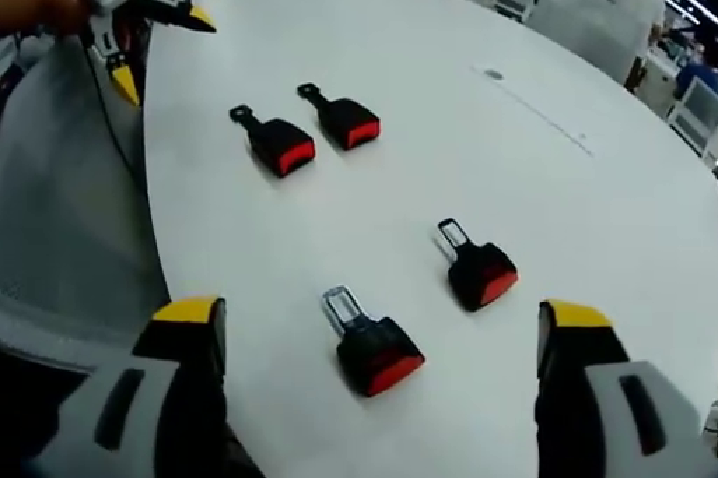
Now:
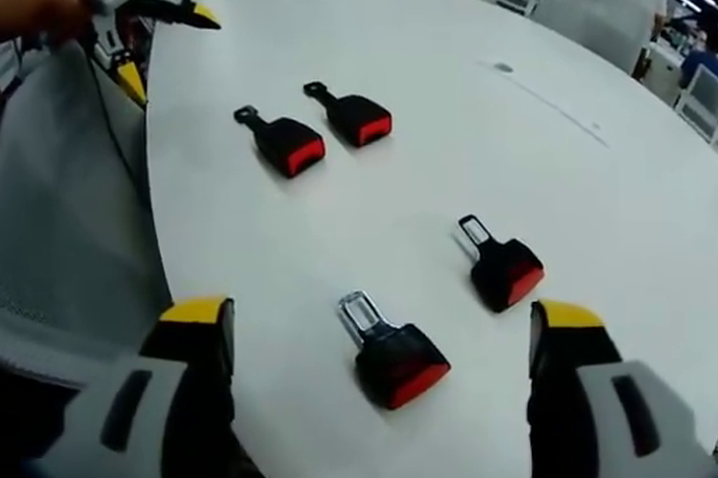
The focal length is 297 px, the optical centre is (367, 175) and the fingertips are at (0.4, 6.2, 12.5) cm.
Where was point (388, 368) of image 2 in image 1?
[367, 358]
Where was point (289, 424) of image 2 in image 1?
[274, 410]
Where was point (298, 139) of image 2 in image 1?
[290, 140]
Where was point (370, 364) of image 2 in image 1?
[349, 354]
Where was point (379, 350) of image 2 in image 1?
[359, 341]
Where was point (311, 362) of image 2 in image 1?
[295, 353]
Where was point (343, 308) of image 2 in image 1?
[327, 301]
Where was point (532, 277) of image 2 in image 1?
[505, 280]
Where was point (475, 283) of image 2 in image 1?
[451, 282]
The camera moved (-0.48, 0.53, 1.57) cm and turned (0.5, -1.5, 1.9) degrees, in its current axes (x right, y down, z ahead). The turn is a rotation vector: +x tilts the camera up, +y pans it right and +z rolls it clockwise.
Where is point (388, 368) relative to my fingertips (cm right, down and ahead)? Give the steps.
Match in image 1: (367, 358)
Lens distortion: too large to triangulate
Depth by eye ≈ 15.2 cm
Right of the camera ≈ 1.3 cm
Down from the camera ≈ 11.7 cm
From the fingertips = (right, down, depth) − fingertips = (1.3, 11.7, 15.2) − (0.4, 6.2, 12.5) = (0.9, 5.5, 2.7) cm
Between the fingers? no
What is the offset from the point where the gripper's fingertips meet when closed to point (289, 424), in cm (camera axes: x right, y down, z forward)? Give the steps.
Match in image 1: (274, 410)
Lens distortion: too large to triangulate
Depth by eye ≈ 13.7 cm
Right of the camera ≈ -5.1 cm
Down from the camera ≈ 16.3 cm
From the fingertips = (right, down, depth) − fingertips = (-5.1, 16.3, 13.7) − (0.4, 6.2, 12.5) = (-5.5, 10.1, 1.2) cm
Between the fingers? no
